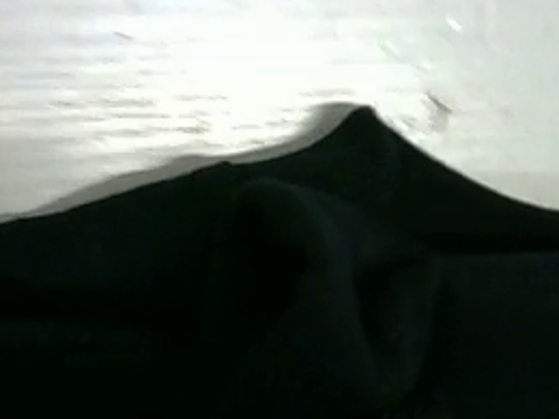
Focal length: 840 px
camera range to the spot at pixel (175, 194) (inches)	5.0
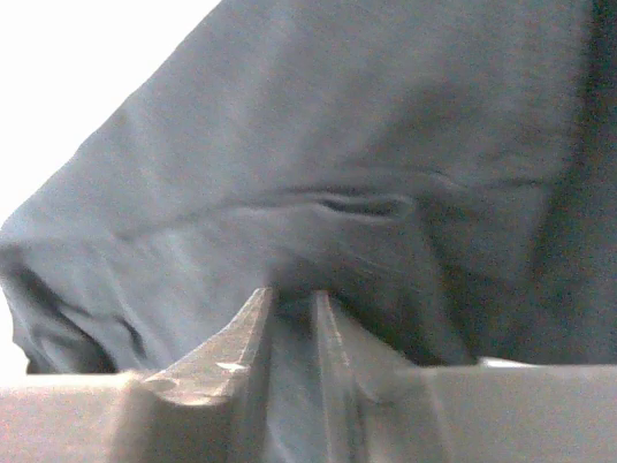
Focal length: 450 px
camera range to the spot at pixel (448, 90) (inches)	4.2
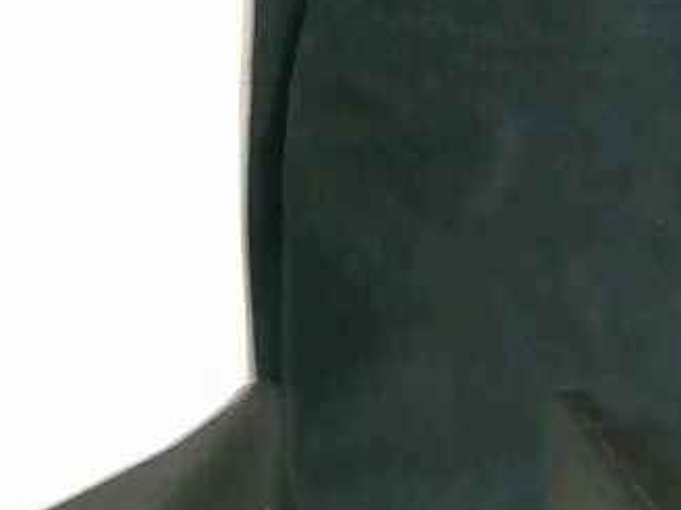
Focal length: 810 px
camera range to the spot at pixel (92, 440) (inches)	6.9
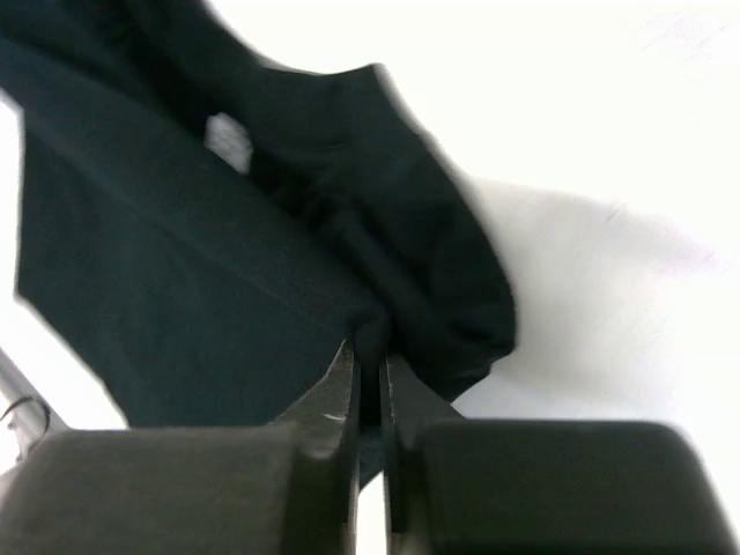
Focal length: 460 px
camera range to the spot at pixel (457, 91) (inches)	5.6
